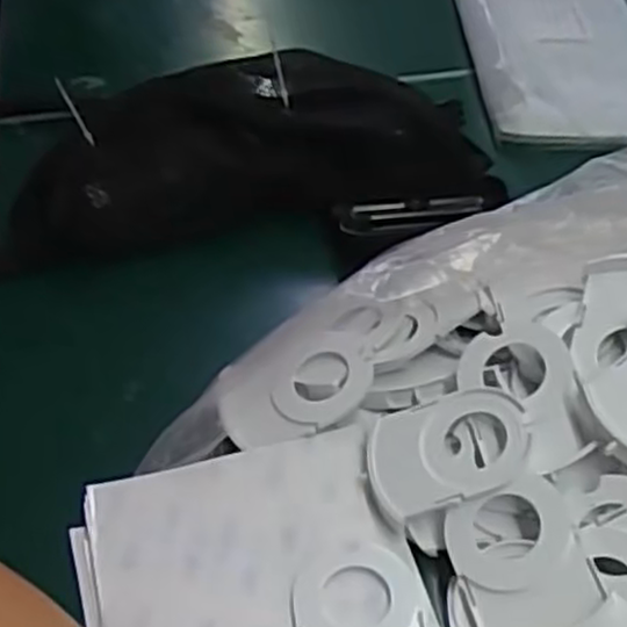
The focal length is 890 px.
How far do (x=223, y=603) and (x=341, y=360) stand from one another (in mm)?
138

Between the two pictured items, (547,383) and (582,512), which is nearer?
(582,512)

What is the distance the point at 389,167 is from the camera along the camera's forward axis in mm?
576

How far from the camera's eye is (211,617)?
0.382 metres

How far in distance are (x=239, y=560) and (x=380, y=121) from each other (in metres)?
0.295

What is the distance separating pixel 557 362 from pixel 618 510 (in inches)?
3.09

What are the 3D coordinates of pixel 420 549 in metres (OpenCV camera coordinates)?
(0.049, 0.108, 0.401)

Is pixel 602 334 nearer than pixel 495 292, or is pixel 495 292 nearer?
pixel 602 334

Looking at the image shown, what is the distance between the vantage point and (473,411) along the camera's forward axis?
0.420m

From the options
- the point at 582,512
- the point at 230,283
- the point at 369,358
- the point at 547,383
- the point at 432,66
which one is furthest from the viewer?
the point at 432,66

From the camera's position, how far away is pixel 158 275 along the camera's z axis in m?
0.563

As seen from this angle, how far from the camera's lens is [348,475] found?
43.3 centimetres

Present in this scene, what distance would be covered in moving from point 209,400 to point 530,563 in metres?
0.175

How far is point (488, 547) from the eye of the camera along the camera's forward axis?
0.388m

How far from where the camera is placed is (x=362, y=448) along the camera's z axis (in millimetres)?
441

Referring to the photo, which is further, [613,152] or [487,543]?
[613,152]

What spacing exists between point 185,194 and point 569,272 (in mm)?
245

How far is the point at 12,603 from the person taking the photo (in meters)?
0.332

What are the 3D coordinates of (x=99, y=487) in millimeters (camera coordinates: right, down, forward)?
(-101, 82, 419)

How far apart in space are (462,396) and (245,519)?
0.389 ft

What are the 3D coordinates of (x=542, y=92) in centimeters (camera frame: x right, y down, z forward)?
(16.9, -16.3, 66.7)

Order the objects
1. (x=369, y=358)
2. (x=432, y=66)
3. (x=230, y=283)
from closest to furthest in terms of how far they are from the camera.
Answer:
(x=369, y=358), (x=230, y=283), (x=432, y=66)

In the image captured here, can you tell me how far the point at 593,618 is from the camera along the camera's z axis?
13.60 inches
